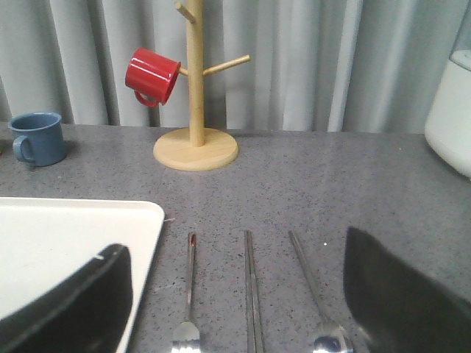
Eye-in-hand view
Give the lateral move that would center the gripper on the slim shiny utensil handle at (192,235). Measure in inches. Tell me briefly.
Around 2.2 in to the left.

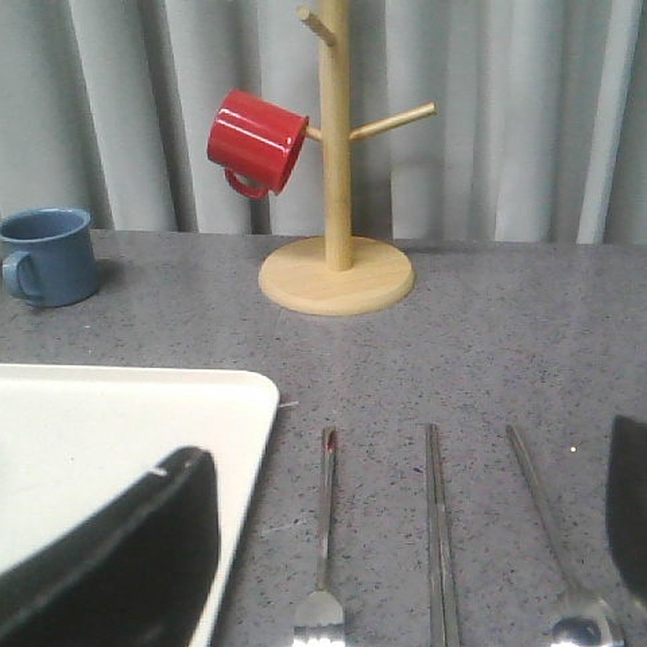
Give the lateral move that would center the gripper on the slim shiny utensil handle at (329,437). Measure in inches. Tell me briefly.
Around 2.2 in to the left.

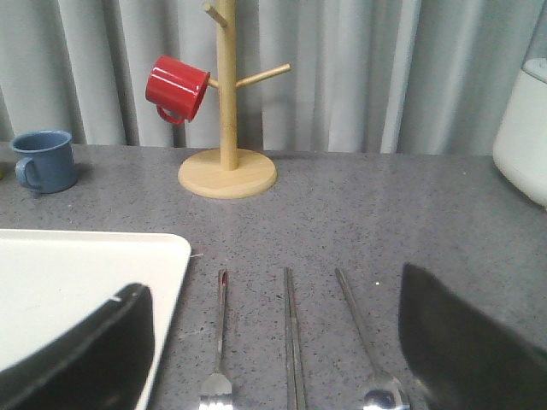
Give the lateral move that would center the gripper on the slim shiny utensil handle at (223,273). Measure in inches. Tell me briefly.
Around 2.2 in to the left.

